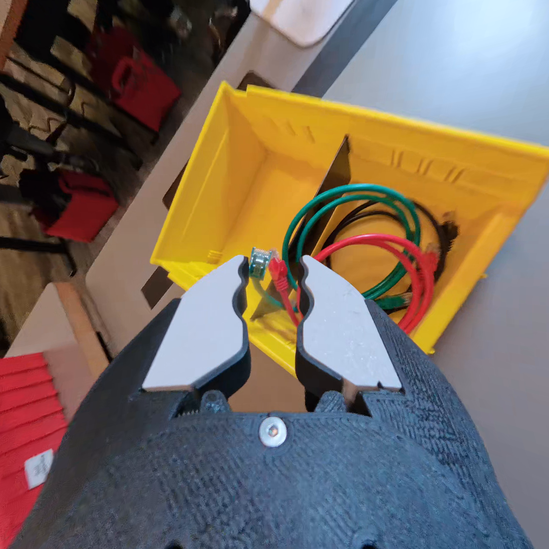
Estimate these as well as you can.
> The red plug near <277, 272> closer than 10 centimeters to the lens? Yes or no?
no
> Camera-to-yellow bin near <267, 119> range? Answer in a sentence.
The image puts the yellow bin near <267, 119> at a depth of 25.3 centimeters.
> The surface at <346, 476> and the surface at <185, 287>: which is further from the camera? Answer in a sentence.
Comparing how far the surface at <346, 476> and the surface at <185, 287> are from the camera, the farther is the surface at <185, 287>.
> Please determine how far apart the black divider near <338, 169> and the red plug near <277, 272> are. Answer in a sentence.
The distance from the black divider near <338, 169> to the red plug near <277, 272> is 12.9 centimeters.
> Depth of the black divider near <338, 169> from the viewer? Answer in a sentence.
Judging by eye, the black divider near <338, 169> is 23.0 centimeters from the camera.
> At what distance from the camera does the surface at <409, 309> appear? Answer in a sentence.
From the lens, the surface at <409, 309> is about 21.1 centimeters away.
